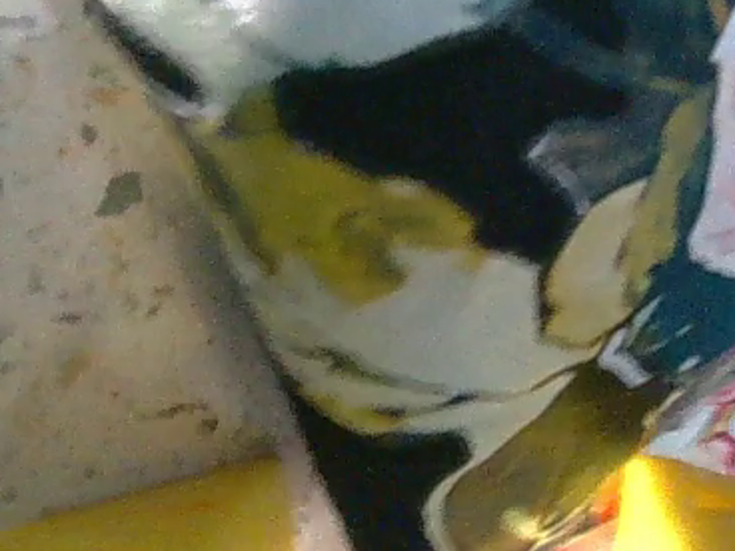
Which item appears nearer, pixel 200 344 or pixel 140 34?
pixel 140 34

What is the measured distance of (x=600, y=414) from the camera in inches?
3.26

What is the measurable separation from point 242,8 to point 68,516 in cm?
5.6

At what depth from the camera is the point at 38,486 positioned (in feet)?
0.246

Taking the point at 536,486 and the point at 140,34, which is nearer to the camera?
the point at 140,34

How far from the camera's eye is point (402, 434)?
2.85 inches

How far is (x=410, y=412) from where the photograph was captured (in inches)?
2.75

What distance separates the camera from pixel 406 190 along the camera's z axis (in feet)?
0.175

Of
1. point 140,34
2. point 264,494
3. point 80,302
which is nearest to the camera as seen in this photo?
point 140,34

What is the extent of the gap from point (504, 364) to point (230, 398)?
0.030 metres

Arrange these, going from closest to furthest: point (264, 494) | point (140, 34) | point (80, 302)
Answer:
point (140, 34), point (80, 302), point (264, 494)

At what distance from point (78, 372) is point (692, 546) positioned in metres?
0.057

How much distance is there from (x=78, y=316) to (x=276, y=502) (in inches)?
1.47

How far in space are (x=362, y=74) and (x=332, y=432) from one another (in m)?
0.037

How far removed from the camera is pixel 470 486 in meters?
0.082

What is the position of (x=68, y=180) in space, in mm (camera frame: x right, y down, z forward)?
(-23, -8, 63)

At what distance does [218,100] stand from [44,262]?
0.082ft

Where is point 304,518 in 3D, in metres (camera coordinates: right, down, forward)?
(-0.007, 0.029, 0.099)

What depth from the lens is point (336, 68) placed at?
4.7cm

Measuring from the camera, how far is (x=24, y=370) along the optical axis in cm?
6.8

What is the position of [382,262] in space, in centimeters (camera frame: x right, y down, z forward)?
(0.1, -0.1, 5.7)

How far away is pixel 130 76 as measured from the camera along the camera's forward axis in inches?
2.43

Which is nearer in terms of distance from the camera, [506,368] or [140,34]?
[140,34]
